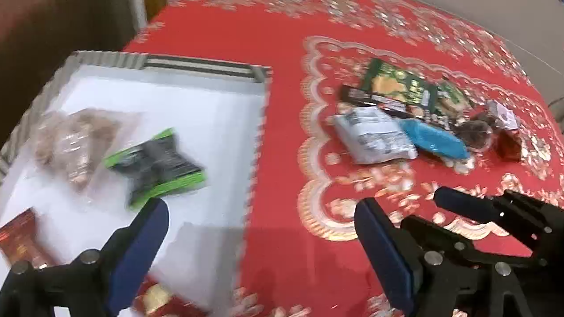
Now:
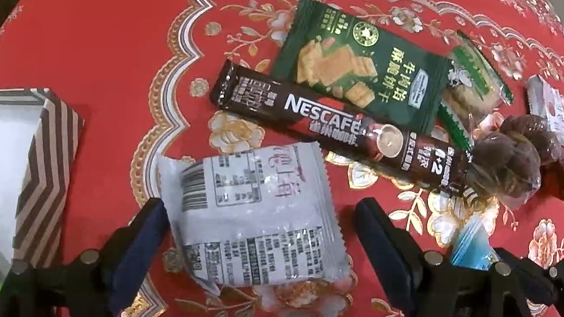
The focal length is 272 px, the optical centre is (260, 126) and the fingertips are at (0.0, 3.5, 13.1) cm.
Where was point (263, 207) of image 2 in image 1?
[382, 124]
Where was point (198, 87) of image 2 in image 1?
[327, 90]
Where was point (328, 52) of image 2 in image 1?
[385, 80]
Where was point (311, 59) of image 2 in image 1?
[378, 83]
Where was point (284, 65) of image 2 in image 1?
[365, 85]
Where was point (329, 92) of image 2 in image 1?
[387, 96]
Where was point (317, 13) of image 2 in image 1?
[378, 63]
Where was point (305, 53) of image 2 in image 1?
[375, 80]
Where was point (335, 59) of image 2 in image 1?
[388, 83]
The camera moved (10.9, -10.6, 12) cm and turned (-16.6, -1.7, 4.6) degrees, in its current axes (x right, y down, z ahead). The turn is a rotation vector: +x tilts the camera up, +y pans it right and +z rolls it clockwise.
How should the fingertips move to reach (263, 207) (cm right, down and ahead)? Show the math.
Match in image 1: (382, 124)
Lens distortion: small
Corrected for the turn = (382, 124) rotated by (16.6, 1.7, -4.6) degrees = (395, 31)
Disparity in y = 31 - 207 = -176 px
Pixels from centre = 31 - 126 = -95 px
Depth = (focal length · move down - pixels from centre · move ahead) / disparity = (272 · (-10.6) - (-95) · 12) / (-176) = (-2883.2 - (-1140)) / (-176) = -1743.2 / (-176) = 9.9 cm
Right of the camera = (x - centre x) · depth / focal length = (263 - 260) · 9.9 / 272 = 0.1 cm
Down from the camera = (y - centre y) · depth / focal length = (207 - 126) · 9.9 / 272 = 2.9 cm
Offset = (right, down, depth) - fingertips = (0.1, 2.9, 9.9) - (0.0, 3.5, 13.1) = (0.1, -0.6, -3.2) cm
Between the fingers? maybe
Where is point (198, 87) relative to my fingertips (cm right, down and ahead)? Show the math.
Match in image 1: (327, 90)
Lens distortion: small
Corrected for the turn = (327, 90) rotated by (16.6, 1.7, -4.6) degrees = (335, -3)
Disparity in x = 335 - 198 = 137 px
Pixels from centre = 335 - 260 = 75 px
Depth = (focal length · move right - pixels from centre · move ahead) / disparity = (272 · 10.9 - 75 · 12) / 137 = (2964.8 - 900) / 137 = 2064.8 / 137 = 15.1 cm
Right of the camera = (x - centre x) · depth / focal length = (198 - 260) · 15.1 / 272 = -3.4 cm
Down from the camera = (y - centre y) · depth / focal length = (87 - 126) · 15.1 / 272 = -2.2 cm
Offset = (right, down, depth) - fingertips = (-3.4, -2.2, 15.1) - (0.0, 3.5, 13.1) = (-3.4, -5.7, 2.0) cm
Between the fingers? no
